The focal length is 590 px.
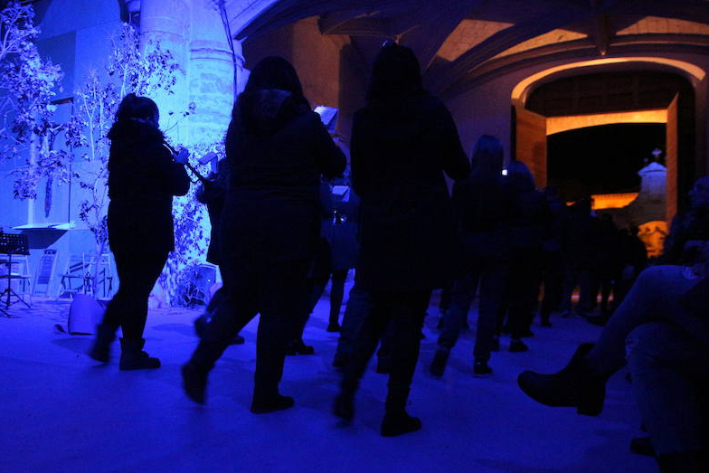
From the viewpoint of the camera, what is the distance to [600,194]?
21.7 metres

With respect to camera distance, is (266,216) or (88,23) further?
(88,23)

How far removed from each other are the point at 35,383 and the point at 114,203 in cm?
101

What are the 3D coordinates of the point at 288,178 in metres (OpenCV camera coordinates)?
(-0.27, -0.24, 2.41)

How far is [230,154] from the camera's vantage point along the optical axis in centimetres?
253

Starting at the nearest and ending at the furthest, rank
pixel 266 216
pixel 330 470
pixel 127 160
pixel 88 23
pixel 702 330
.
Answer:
1. pixel 702 330
2. pixel 330 470
3. pixel 266 216
4. pixel 127 160
5. pixel 88 23

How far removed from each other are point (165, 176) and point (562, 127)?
15.7 metres

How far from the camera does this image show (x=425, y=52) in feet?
46.6

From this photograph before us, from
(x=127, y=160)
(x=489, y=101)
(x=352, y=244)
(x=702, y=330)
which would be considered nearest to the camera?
(x=702, y=330)

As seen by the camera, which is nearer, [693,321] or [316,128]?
[693,321]

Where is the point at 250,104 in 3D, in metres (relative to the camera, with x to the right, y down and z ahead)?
(-0.43, -0.54, 2.41)

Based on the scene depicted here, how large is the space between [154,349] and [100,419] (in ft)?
6.23

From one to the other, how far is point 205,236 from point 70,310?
2.97 m

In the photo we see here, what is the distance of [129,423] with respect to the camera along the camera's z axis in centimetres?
227

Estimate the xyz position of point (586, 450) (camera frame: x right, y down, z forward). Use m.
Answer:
(0.82, 0.76, 2.08)

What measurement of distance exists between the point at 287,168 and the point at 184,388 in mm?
1008

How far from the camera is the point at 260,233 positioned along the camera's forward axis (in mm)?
2381

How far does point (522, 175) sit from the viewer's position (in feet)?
15.1

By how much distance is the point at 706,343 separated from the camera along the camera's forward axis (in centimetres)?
138

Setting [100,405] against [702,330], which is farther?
[100,405]

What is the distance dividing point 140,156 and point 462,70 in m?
13.7

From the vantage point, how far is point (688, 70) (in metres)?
14.5

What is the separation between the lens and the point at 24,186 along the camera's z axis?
722cm
